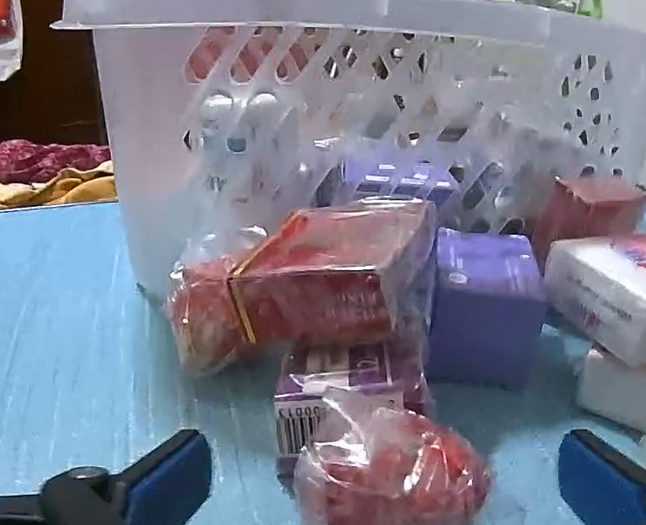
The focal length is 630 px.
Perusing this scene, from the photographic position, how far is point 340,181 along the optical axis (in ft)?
0.81

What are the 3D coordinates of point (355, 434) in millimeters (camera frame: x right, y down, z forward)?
(7, 39, 139)

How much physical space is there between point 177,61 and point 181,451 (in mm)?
139

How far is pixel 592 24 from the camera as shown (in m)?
0.22

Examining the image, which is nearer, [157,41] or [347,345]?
[347,345]

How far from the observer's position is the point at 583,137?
25.7 cm

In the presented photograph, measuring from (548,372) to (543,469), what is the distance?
0.06 m

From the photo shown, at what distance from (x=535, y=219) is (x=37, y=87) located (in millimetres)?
2294

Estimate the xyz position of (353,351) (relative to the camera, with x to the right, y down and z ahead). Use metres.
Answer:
(0.008, 0.025, 0.174)

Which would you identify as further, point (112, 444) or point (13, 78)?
point (13, 78)

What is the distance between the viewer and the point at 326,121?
0.23 metres

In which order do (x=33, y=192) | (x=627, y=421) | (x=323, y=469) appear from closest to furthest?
1. (x=323, y=469)
2. (x=627, y=421)
3. (x=33, y=192)

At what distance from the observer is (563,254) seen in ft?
0.68

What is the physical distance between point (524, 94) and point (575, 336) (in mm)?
102

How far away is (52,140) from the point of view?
222.7cm

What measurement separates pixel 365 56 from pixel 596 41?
93 mm

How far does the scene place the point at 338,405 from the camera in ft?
0.49

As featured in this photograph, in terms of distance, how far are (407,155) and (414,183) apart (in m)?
0.01

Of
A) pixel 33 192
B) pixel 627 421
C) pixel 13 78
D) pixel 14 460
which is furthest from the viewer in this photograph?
pixel 13 78

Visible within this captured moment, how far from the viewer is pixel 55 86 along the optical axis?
2.15m

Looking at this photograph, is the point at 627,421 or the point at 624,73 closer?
the point at 627,421

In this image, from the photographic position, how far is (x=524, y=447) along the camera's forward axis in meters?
0.19

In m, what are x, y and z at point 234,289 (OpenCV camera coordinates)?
(-0.026, 0.008, 0.182)
